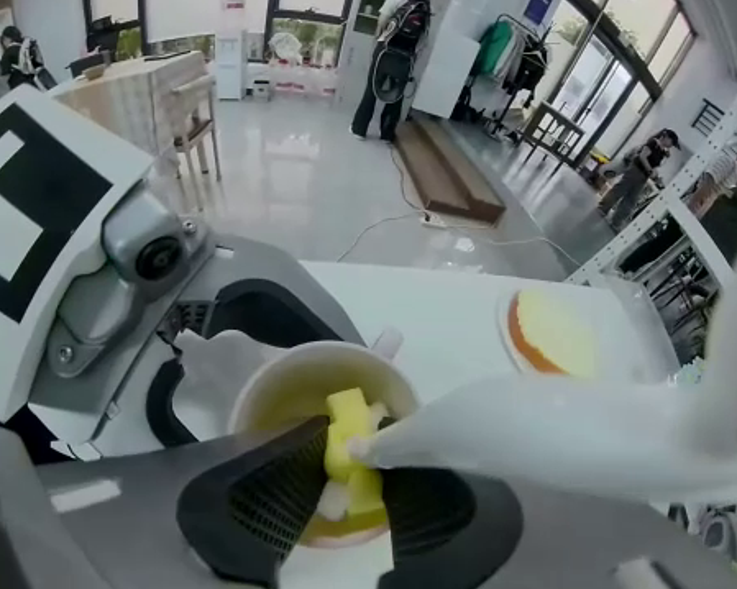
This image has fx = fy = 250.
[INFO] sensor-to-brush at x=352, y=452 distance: 0.1 metres
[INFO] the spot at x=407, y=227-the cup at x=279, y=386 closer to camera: the cup at x=279, y=386
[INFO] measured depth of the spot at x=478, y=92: 2.5 metres
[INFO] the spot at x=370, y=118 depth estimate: 2.2 metres
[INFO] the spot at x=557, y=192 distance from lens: 2.3 metres
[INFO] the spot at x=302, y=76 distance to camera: 2.3 metres
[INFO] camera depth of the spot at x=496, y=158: 2.3 metres
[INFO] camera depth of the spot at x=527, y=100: 2.6 metres
